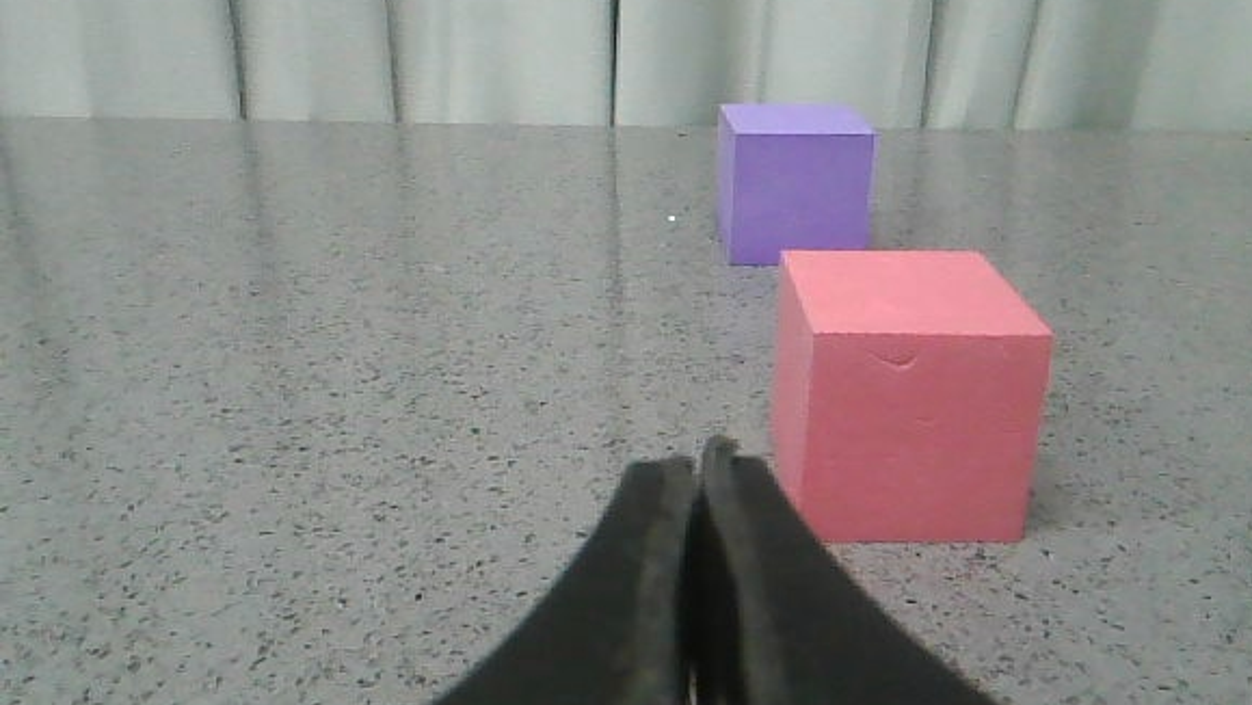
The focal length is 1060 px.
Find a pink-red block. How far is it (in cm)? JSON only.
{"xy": [911, 375], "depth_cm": 26.1}
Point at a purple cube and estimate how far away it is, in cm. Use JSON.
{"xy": [794, 169], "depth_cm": 45.7}
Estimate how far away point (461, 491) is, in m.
0.296
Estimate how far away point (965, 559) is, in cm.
27.3
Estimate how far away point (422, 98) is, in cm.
70.8
